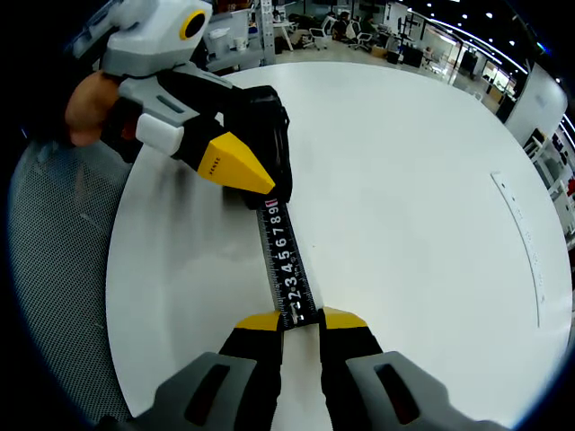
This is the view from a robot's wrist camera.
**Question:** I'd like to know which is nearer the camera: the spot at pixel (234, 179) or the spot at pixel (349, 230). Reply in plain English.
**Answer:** In the comparison between the spot at pixel (234, 179) and the spot at pixel (349, 230), the closer to the camera is the spot at pixel (234, 179).

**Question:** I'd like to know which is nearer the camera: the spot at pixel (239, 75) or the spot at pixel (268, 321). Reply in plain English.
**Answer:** In the comparison between the spot at pixel (239, 75) and the spot at pixel (268, 321), the closer to the camera is the spot at pixel (268, 321).

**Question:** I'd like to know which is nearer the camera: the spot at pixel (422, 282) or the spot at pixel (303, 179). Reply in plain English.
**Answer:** In the comparison between the spot at pixel (422, 282) and the spot at pixel (303, 179), the closer to the camera is the spot at pixel (422, 282).

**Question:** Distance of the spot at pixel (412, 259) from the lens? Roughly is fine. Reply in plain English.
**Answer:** The distance between the lens and the spot at pixel (412, 259) is 14 centimeters.

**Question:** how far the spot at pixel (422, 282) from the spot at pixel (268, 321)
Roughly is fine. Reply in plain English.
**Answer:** The distance of the spot at pixel (422, 282) from the spot at pixel (268, 321) is about 13 centimeters.

